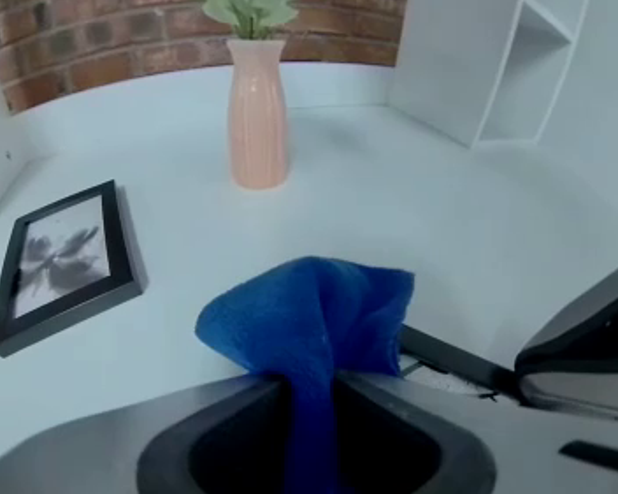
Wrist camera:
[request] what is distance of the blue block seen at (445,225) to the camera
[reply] This photo doesn't show any blue block.
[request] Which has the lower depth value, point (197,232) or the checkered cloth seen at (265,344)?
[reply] I'd need a view that shows the checkered cloth, and this one doesn't.
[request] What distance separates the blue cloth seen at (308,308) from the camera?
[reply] About 10.7cm.
